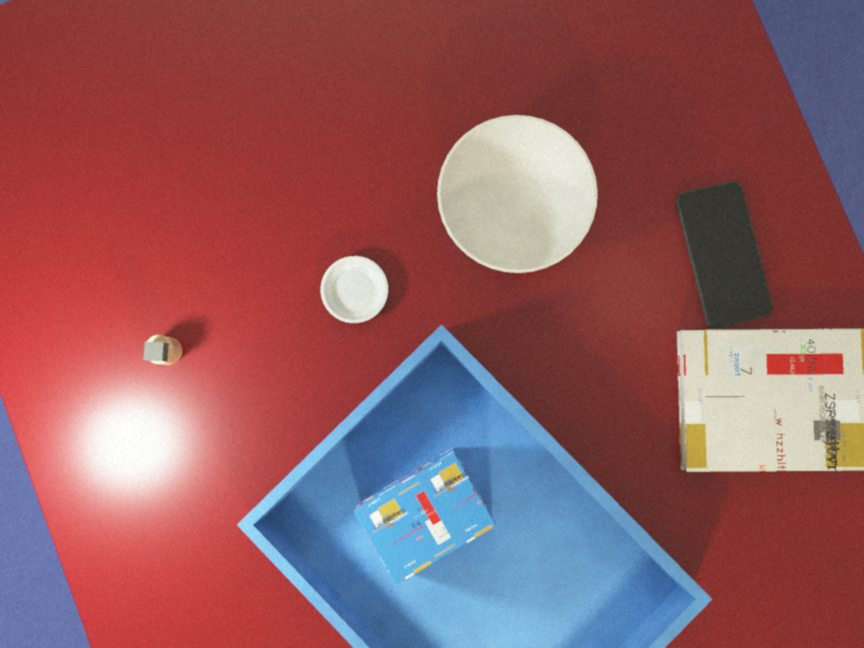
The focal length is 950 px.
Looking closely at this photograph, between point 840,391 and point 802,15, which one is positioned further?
point 802,15

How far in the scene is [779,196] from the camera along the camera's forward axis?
109.6cm

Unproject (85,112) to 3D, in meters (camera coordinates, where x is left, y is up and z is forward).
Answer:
(0.405, 0.246, 1.112)

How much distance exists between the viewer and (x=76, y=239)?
1.10m

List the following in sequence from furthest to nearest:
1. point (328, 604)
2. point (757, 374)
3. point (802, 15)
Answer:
point (802, 15) > point (757, 374) > point (328, 604)

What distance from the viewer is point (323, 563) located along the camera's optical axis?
3.494ft

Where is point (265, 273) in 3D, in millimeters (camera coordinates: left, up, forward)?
(192, 58, 1095)

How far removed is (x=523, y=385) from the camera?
3.549 ft

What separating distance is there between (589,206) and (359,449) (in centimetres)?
37.3

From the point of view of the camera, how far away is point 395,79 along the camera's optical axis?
1112 millimetres

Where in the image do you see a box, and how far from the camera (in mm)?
(424, 516), 982 mm

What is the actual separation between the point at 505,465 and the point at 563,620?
0.18 metres

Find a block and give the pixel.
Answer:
(156, 351)

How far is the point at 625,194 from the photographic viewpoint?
1.10m

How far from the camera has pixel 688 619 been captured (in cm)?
98.6

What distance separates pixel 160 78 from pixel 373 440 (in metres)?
0.49

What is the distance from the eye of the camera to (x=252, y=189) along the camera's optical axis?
1103mm

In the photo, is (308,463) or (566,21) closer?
(308,463)

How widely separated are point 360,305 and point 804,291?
0.51m
